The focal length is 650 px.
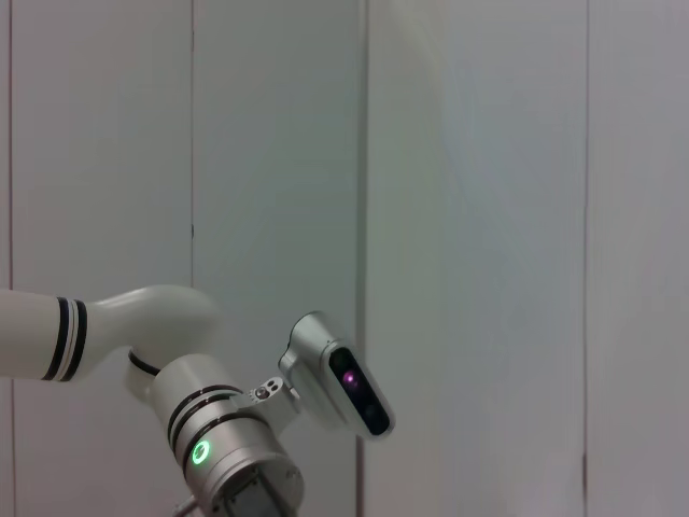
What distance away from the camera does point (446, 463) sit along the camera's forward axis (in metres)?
0.98

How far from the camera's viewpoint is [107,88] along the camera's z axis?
1.40m

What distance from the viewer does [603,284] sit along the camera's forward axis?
625 millimetres

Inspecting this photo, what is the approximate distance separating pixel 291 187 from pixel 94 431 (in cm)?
68.7

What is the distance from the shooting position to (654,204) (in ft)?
1.85

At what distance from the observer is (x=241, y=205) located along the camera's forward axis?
1427 millimetres

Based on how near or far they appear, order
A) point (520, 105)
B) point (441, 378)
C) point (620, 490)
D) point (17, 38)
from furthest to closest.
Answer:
1. point (17, 38)
2. point (441, 378)
3. point (520, 105)
4. point (620, 490)

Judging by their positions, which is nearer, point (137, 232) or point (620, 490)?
point (620, 490)

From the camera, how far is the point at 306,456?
145.9 centimetres

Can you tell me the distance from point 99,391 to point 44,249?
1.077ft

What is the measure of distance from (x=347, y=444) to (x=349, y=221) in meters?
0.50

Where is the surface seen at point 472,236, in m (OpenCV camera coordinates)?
(0.165, -0.034, 0.893)

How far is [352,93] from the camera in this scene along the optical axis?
1.44 metres

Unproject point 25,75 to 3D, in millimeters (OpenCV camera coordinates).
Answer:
(-687, -390, 1386)

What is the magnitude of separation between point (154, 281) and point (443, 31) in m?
0.81

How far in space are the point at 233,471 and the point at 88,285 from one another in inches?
46.27

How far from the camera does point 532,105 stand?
0.75 meters

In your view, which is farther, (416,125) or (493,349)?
(416,125)

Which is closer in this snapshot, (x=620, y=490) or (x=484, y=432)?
(x=620, y=490)

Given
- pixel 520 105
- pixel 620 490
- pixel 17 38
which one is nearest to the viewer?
pixel 620 490

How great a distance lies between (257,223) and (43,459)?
694 millimetres

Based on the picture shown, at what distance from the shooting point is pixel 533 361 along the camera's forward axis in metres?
0.74

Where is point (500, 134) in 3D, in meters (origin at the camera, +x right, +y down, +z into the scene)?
(0.186, -0.159, 0.820)
